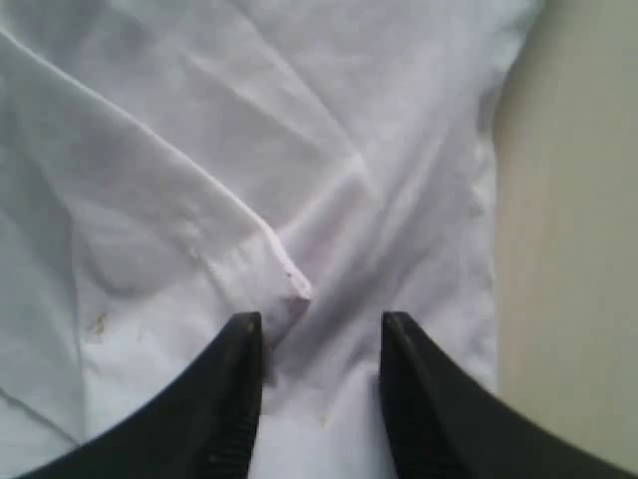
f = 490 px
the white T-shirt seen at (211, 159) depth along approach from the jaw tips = 2.9 cm
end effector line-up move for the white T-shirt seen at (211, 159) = left by 3.0 cm; up by 4.0 cm
